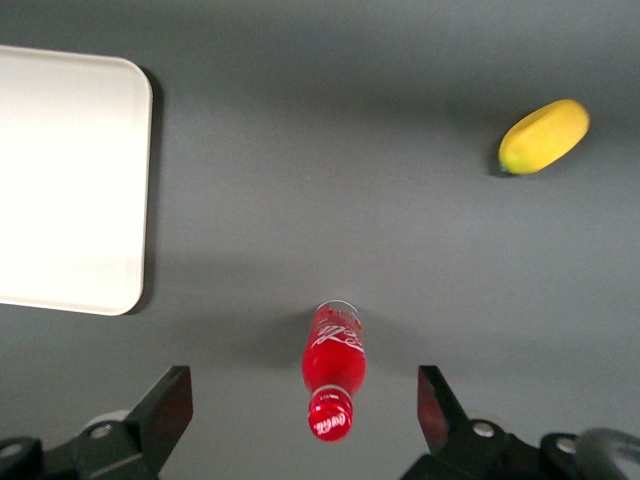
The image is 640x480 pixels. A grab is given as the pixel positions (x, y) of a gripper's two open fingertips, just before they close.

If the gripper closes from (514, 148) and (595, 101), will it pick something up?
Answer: No

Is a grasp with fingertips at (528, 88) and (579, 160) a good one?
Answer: Yes

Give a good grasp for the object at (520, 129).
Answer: [[516, 112], [556, 165]]

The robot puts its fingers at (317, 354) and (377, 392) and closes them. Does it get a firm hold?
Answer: No

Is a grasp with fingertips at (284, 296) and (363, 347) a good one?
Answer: No

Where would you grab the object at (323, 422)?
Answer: [[294, 387], [370, 387]]

